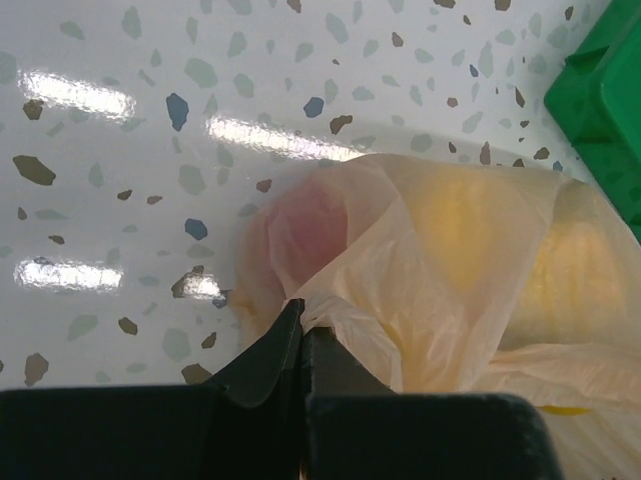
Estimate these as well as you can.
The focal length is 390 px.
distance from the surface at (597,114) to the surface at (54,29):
366 millimeters.
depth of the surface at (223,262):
262 millimeters.
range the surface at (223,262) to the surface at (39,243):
105 millimeters.
